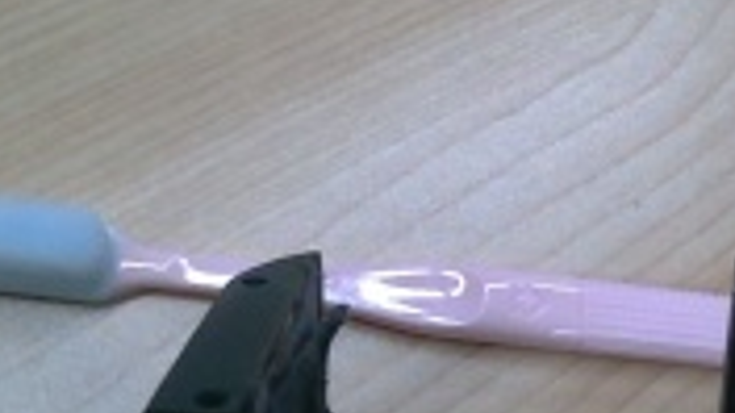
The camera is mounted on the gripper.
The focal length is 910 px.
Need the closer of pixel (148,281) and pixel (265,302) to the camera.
pixel (265,302)
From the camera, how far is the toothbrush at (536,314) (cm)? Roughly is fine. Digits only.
15
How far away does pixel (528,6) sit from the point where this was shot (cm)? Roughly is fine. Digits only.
18
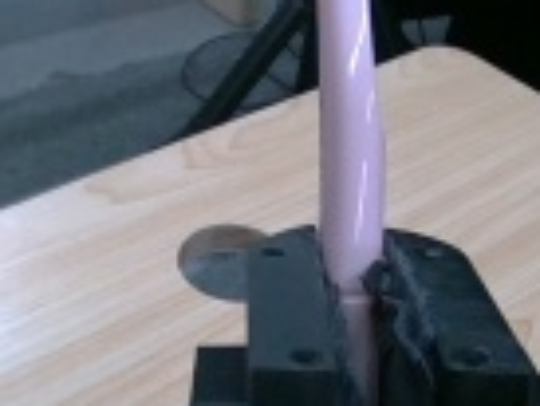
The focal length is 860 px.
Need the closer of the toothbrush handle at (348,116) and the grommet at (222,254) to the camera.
toothbrush handle
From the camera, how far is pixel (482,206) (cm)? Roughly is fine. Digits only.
44
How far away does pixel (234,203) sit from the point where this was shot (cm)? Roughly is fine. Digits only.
41
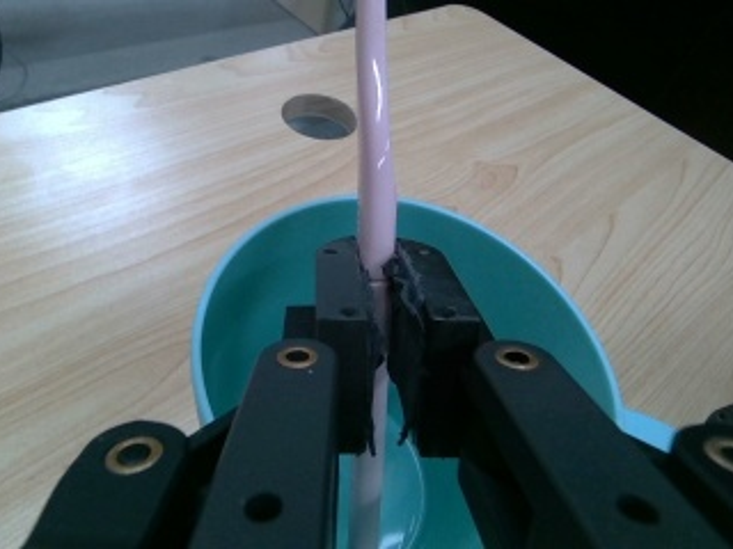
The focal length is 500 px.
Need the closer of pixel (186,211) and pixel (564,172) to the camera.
pixel (186,211)
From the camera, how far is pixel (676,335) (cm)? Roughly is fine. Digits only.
27
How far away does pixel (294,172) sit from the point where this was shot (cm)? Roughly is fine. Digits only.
28
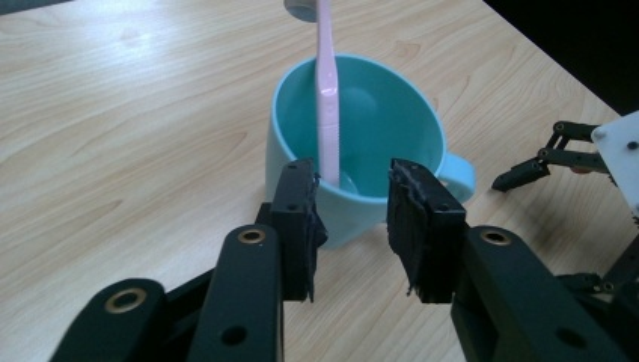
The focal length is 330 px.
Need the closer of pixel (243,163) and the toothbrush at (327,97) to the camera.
toothbrush at (327,97)
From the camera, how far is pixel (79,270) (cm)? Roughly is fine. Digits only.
19
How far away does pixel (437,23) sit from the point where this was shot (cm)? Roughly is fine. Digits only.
40
